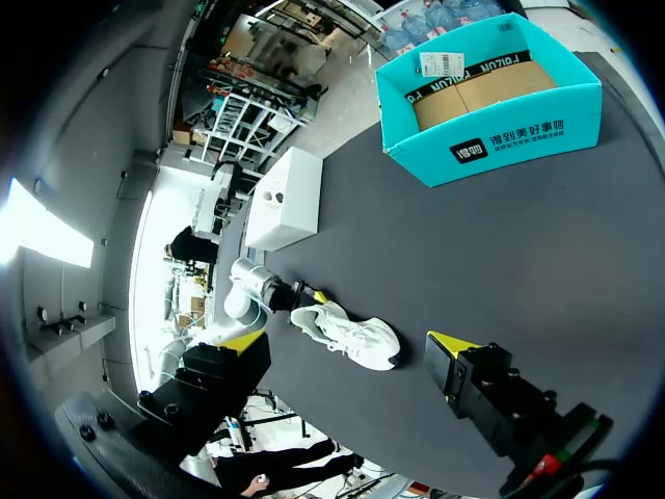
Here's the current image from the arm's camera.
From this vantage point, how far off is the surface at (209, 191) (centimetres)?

403.9

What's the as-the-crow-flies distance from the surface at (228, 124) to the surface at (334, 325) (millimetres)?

3983

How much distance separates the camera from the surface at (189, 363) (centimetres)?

6.2

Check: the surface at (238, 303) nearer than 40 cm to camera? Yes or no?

No.

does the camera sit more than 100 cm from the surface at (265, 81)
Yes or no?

Yes.

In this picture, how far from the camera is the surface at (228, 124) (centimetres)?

286.0

